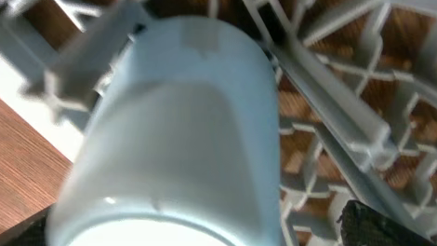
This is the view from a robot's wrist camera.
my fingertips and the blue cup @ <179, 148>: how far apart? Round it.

I estimate 0.03 m.

